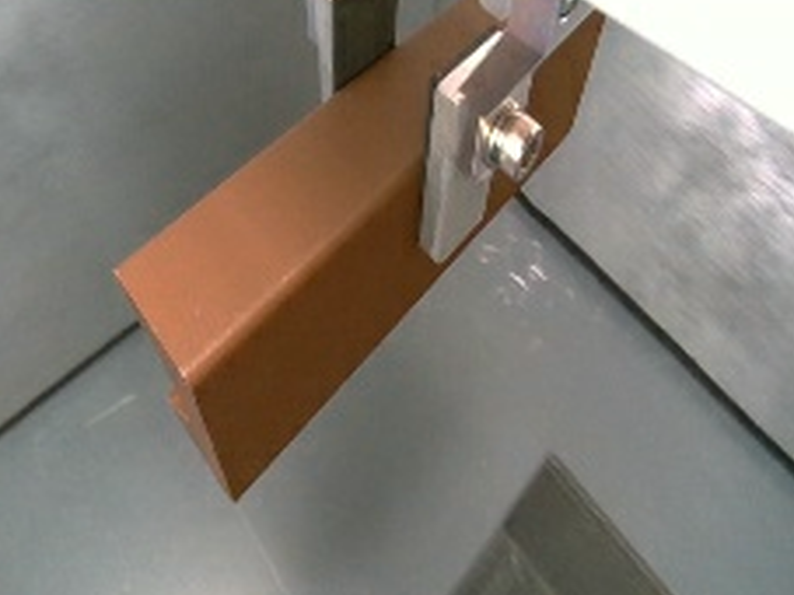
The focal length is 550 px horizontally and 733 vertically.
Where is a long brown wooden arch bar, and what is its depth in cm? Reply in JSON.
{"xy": [267, 295], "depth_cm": 11.5}
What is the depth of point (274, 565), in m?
0.281
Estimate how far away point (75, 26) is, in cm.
30.1
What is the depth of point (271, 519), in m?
0.291
